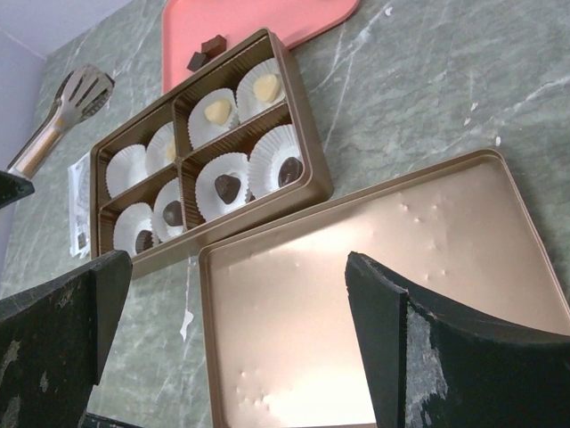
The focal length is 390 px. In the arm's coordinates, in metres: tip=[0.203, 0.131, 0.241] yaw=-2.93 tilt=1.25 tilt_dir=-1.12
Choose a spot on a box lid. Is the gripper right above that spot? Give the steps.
Box lid: at (437, 267)
Going straight down, the gripper lands at: (404, 302)
Offset right in the picture ≈ 0.030 m
Offset up in the picture ≈ 0.026 m
Picture right, in the arm's axes = (cos(yaw), sin(yaw)) = (cos(-2.93), sin(-2.93)) = (-0.978, -0.210)
Picture up, in the arm's axes = (-sin(yaw), cos(yaw)) = (0.210, -0.978)
Move = offset right × picture right + offset up × picture up = 0.030 × (-0.978, -0.210) + 0.026 × (0.210, -0.978) = (-0.024, -0.032) m
New position = tip + move = (0.203, 0.131) + (-0.024, -0.032) = (0.179, 0.099) m
Distance to move = √((-0.024)² + (-0.032)²) = 0.040 m
Lined up (within 0.02 m)? 0.040 ≥ 0.02, so no
